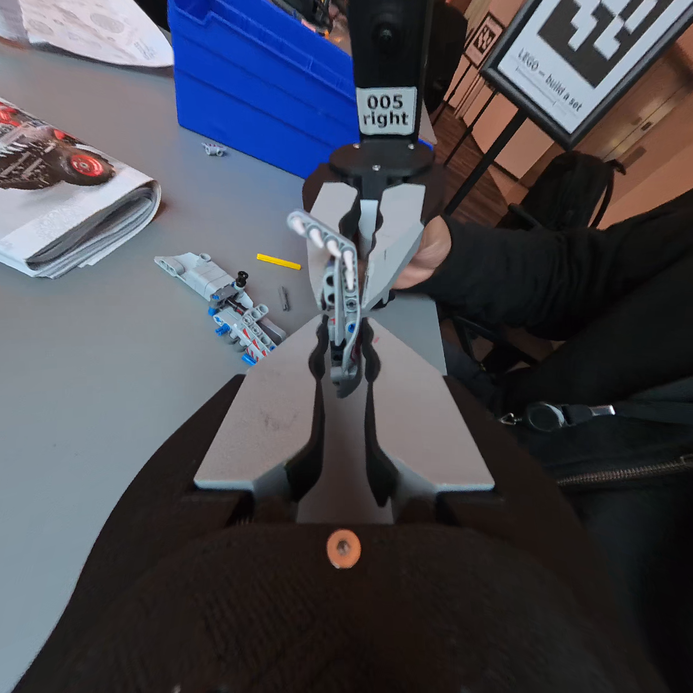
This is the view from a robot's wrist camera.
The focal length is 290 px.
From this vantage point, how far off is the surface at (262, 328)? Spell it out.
eight inches
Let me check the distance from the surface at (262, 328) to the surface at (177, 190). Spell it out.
seven inches
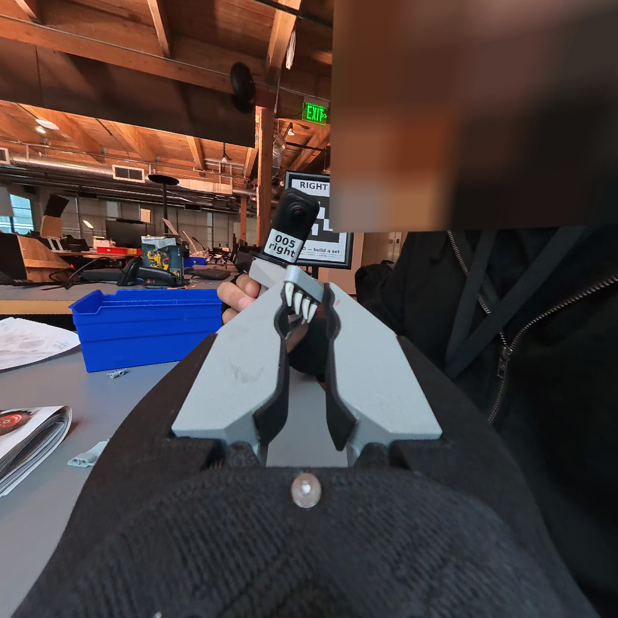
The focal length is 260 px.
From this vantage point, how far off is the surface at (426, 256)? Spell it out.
thirteen inches
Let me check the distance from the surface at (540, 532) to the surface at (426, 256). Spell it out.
thirteen inches
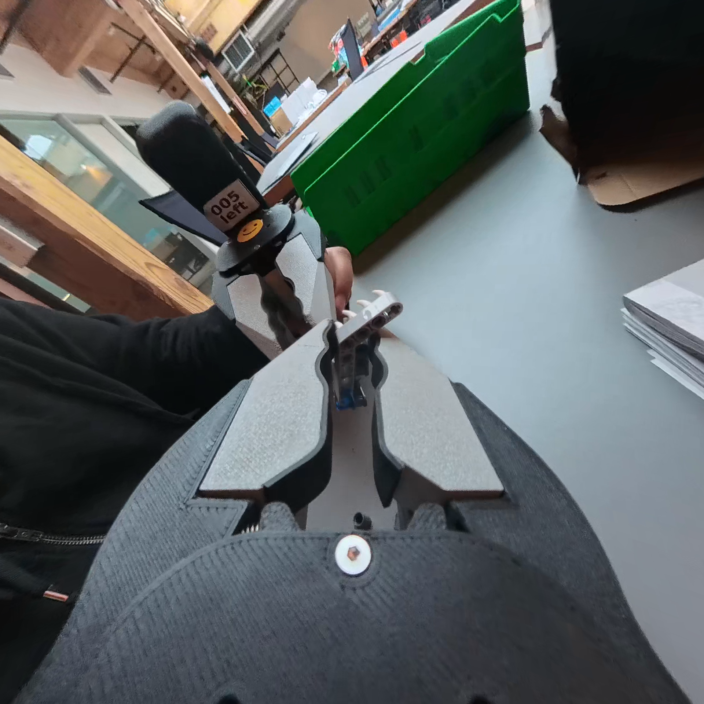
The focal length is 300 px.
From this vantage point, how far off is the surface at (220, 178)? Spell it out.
eight inches
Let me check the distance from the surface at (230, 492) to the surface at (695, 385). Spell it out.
seven inches
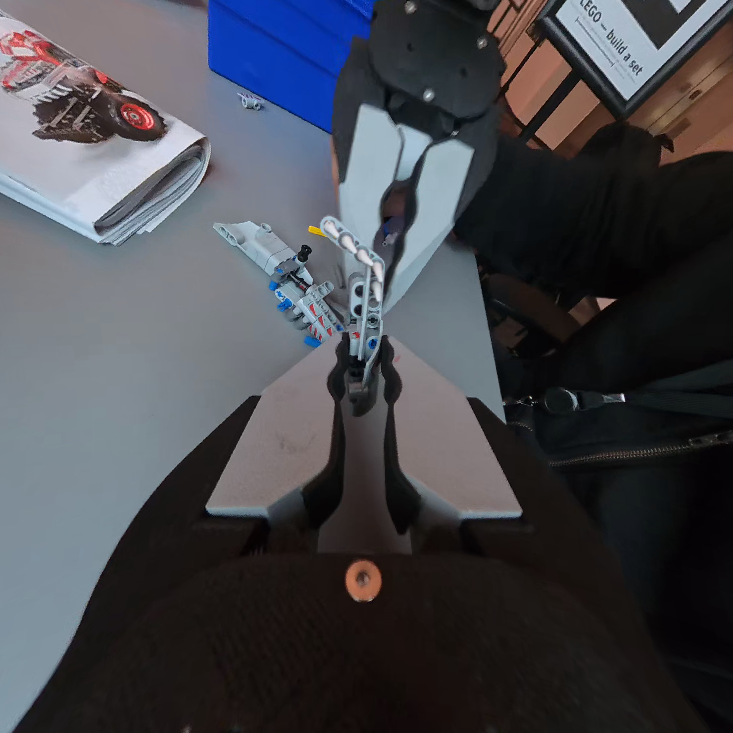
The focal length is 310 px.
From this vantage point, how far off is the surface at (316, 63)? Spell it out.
eleven inches
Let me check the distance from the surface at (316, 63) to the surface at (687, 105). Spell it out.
two hundred fifty-five inches
